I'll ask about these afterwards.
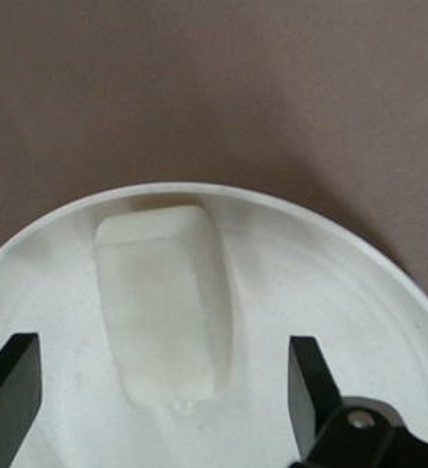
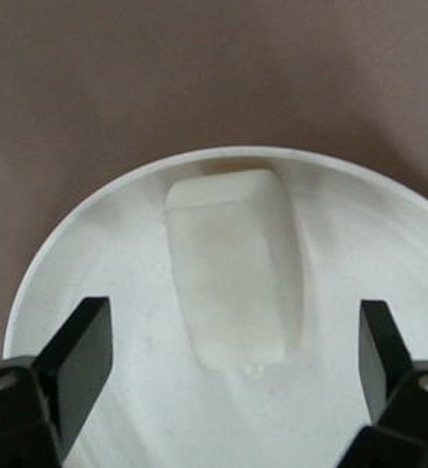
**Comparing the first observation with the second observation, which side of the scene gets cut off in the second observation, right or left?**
Right.

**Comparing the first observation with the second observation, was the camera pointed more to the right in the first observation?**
Yes.

